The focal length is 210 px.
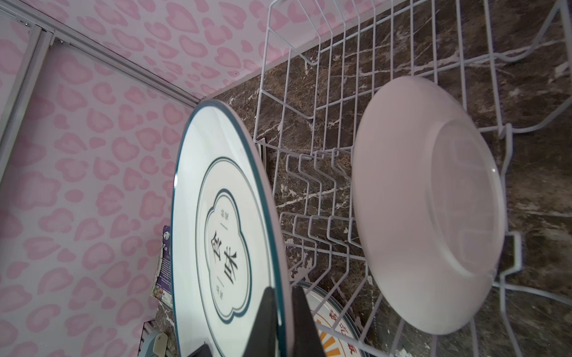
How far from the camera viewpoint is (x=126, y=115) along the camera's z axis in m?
0.65

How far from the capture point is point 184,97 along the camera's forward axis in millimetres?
762

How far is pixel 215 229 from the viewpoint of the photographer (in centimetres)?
16.3

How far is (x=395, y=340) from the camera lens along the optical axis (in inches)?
10.13

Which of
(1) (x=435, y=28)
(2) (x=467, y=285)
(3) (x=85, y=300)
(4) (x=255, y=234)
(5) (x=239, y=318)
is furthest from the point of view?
(3) (x=85, y=300)

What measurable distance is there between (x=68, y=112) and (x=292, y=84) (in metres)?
0.60

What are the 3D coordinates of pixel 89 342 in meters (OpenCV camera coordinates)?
(-0.554, 0.432, 0.580)

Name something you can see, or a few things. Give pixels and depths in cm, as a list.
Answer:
- pale plate (425,224): 14.2 cm

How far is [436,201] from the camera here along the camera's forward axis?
0.477 feet

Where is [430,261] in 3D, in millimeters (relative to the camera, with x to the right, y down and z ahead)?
(96, 52, 143)

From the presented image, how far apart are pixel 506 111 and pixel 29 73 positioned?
89.9cm

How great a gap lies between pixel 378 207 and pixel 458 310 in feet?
0.31

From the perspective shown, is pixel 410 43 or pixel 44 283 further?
pixel 44 283

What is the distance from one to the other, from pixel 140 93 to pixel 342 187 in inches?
28.15

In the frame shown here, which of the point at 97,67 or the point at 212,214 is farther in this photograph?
the point at 97,67

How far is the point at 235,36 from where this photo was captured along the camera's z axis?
1.644 feet

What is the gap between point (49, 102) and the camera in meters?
0.53

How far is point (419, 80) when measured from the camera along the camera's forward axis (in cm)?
17.8
